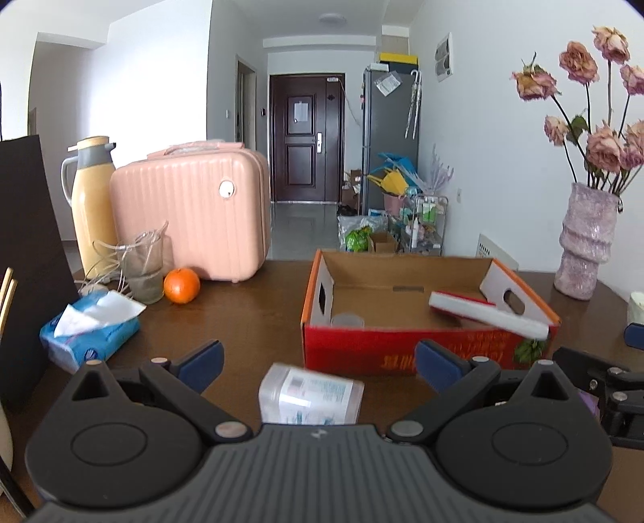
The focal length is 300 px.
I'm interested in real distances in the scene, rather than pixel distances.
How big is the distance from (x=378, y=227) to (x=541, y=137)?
1916 mm

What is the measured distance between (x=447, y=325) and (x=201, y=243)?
16.85 inches

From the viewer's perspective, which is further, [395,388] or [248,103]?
[248,103]

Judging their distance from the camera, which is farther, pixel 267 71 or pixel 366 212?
pixel 267 71

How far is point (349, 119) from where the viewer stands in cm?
424.6

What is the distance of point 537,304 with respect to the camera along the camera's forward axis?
1.130 feet

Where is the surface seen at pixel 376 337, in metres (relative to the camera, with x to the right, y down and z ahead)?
(0.058, 0.072, 0.302)

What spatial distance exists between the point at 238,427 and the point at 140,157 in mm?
3206

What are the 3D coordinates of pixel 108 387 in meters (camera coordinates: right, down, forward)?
(-0.060, 0.034, 0.065)

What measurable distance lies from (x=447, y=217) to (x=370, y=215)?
1.073 m

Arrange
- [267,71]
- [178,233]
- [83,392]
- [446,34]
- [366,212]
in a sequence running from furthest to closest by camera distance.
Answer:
[267,71] > [366,212] > [446,34] > [178,233] > [83,392]

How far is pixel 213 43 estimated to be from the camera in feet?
6.955

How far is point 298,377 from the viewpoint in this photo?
0.243 metres

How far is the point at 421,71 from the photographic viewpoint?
7.875 feet

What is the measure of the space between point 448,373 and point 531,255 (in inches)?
46.46

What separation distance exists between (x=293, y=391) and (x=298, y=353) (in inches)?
5.58

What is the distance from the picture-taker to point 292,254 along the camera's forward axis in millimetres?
2810

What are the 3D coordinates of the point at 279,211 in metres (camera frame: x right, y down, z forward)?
(-0.599, -0.839, 4.331)

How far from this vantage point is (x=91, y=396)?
0.067 m

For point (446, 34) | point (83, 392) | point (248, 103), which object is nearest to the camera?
point (83, 392)

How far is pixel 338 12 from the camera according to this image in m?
2.611

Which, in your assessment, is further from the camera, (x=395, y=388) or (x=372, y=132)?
(x=372, y=132)

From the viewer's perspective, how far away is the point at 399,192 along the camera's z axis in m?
2.543
